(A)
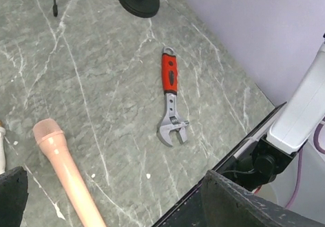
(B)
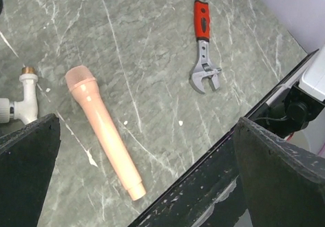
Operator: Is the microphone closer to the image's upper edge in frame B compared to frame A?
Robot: yes
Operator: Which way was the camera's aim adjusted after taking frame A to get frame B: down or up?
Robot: down
